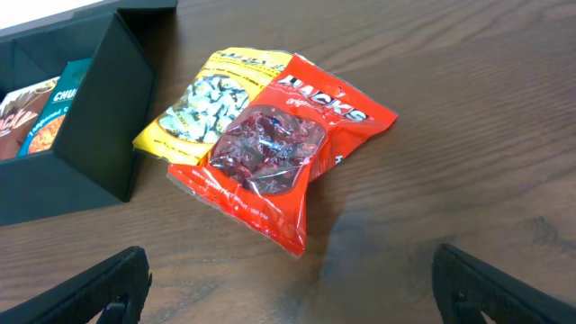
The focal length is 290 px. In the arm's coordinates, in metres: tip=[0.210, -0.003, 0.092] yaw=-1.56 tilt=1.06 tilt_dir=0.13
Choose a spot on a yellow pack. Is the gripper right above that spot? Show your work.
Yellow pack: pixel (238, 71)
Spot straight below the gripper: (319, 314)
Error right in the image ≈ -0.063 m
Error up in the image ≈ 0.211 m
Image right, in the arm's axes = (cos(yaw), sin(yaw)) = (cos(-1.56), sin(-1.56)) = (0.011, -1.000)
Image up, in the arm's axes = (-sin(yaw), cos(yaw)) = (1.000, 0.011)
Move = error right × image right + error up × image up = -0.063 × (0.011, -1.000) + 0.211 × (1.000, 0.011) = (0.210, 0.065) m
Target = tip + move = (0.210, -0.003) + (0.210, 0.065) = (0.420, 0.062) m
Distance to move = √(0.210² + 0.065²) = 0.220 m
Lined up (within 0.02 m)? 0.220 ≥ 0.02, so no
